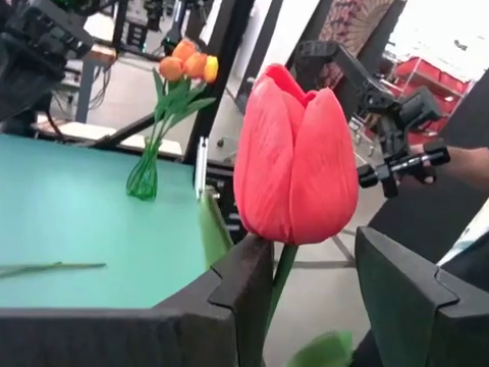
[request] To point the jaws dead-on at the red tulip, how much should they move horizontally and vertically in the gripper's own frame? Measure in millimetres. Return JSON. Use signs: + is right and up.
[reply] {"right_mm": -8, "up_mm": 32}
